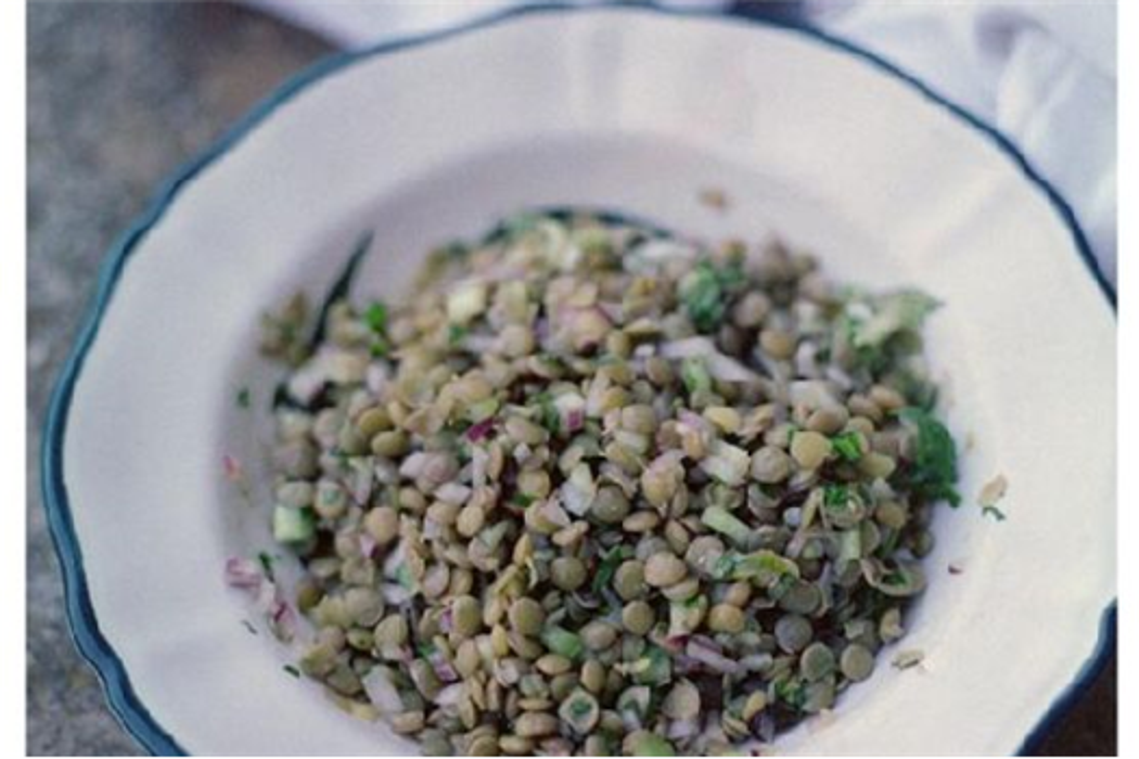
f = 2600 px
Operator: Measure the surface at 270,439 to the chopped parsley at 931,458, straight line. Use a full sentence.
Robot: In the real scene, the surface at 270,439 and the chopped parsley at 931,458 are separated by 12 cm, point to point.
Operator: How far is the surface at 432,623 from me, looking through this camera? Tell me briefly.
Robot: The depth of the surface at 432,623 is 42 cm.
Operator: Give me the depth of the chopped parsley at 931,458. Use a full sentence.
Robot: Measured from the camera, the chopped parsley at 931,458 is 44 cm away.
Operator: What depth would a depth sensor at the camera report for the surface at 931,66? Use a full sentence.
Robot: The z-distance from the camera to the surface at 931,66 is 49 cm.
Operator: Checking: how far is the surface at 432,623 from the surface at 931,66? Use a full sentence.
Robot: The actual distance between the surface at 432,623 and the surface at 931,66 is close to 15 cm.
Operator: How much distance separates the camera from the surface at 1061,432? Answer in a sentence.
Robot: The distance from the camera to the surface at 1061,432 comes out to 44 cm.
